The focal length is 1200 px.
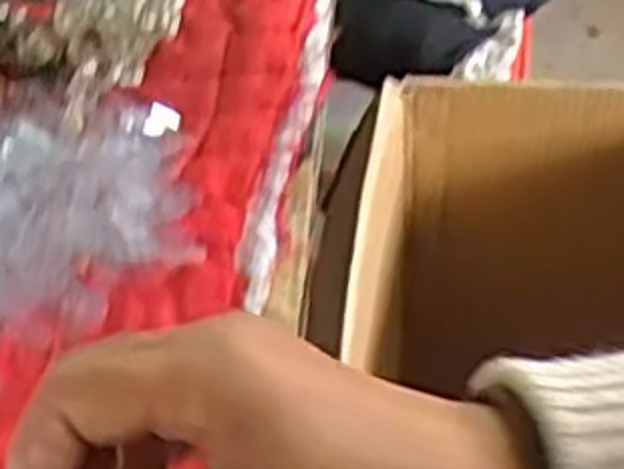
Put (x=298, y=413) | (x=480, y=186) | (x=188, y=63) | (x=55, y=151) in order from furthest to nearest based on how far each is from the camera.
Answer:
(x=480, y=186)
(x=188, y=63)
(x=55, y=151)
(x=298, y=413)

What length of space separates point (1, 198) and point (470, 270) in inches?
21.92

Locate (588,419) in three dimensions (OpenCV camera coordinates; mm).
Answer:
(73, 49, 318)

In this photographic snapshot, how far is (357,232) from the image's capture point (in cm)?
98.3

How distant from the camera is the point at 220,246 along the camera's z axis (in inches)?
19.14

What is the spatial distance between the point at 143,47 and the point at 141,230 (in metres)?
0.110

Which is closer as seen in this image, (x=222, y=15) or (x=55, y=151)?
(x=55, y=151)

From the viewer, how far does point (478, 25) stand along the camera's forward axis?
0.972 m

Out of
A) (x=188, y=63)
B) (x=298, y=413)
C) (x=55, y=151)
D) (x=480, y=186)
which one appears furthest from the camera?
(x=480, y=186)

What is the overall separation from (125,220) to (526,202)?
52.3cm

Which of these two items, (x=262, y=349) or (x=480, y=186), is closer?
(x=262, y=349)

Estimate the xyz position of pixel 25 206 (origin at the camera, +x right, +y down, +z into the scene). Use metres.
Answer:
(-0.121, -0.012, 0.500)

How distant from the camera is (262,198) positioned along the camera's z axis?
50.4 centimetres

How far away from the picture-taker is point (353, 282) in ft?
3.264

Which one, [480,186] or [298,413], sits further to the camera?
[480,186]

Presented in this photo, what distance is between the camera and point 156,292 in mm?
470

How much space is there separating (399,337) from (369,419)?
703mm

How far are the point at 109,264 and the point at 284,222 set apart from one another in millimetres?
76

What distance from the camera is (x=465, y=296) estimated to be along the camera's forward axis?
100.3 centimetres

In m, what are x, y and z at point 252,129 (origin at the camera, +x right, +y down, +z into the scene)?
(-0.026, -0.046, 0.532)

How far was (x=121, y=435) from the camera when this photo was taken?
297 millimetres

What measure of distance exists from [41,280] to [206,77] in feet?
0.458

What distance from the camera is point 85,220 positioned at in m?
0.494
